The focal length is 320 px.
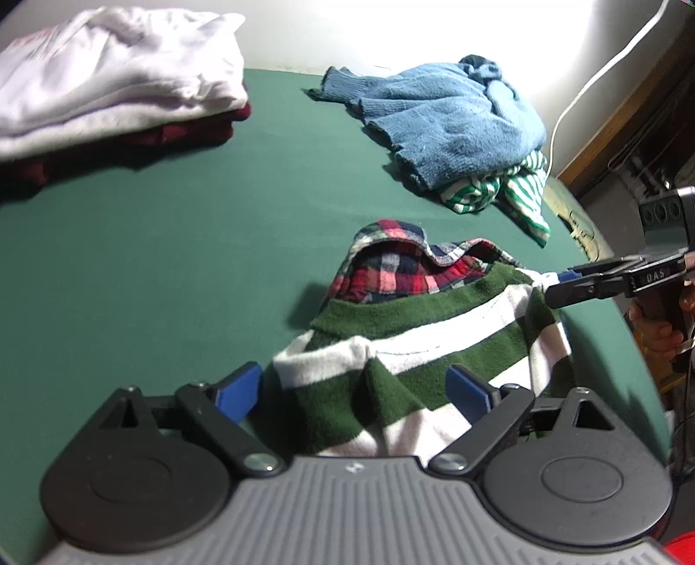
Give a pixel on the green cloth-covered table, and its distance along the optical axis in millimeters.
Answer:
(152, 260), 161 millimeters

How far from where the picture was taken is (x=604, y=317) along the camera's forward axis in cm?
36.8

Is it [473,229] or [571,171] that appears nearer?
[473,229]

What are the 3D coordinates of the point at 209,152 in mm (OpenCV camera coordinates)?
(-119, -111, 225)

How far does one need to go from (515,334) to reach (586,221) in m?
1.139

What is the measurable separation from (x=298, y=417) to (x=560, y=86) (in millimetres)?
983

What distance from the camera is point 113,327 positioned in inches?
5.20

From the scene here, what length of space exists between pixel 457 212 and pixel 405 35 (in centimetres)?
34.1

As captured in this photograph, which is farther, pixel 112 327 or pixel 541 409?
pixel 112 327

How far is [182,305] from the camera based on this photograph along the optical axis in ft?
0.514

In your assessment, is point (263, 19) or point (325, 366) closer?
point (325, 366)

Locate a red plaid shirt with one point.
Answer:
(391, 270)

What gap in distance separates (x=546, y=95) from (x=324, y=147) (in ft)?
2.471

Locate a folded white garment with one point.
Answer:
(108,73)

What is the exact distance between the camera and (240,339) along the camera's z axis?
16.2 cm

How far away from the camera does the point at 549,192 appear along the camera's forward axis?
0.953 metres

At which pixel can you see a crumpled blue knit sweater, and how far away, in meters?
[447, 126], 0.307 meters

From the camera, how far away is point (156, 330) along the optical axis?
0.143 meters

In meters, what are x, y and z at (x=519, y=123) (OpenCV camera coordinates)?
(0.200, -0.206, 0.324)

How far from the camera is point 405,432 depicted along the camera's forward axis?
0.143m

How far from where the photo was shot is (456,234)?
0.977 ft
